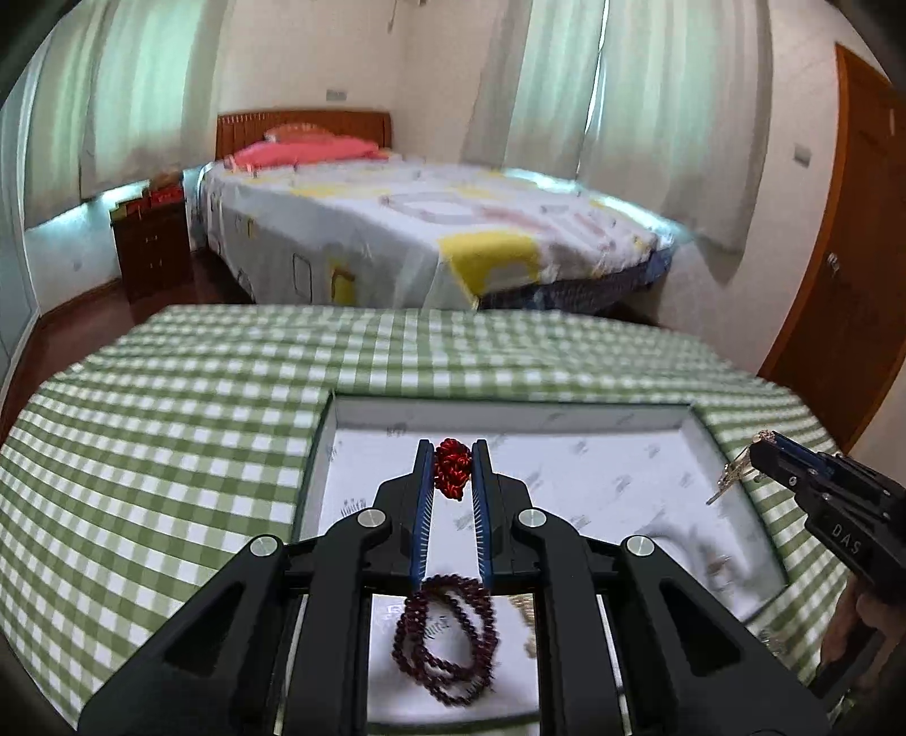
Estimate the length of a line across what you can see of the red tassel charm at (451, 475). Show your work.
Actual span ≈ 2.2 cm
Edge pixels: (450, 499), (454, 439)
Span in the image = √((454 − 450)² + (499 − 439)²) = 60 px
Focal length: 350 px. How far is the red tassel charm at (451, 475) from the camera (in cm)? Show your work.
Depth = focal length × actual span / span in the image = 350 × 2.2 / 60 = 12.8 cm
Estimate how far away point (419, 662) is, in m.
0.128
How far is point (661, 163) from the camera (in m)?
1.169
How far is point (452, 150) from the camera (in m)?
2.044
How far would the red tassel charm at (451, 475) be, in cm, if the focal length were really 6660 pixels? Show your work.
Depth = focal length × actual span / span in the image = 6660 × 2.2 / 60 = 244.2 cm
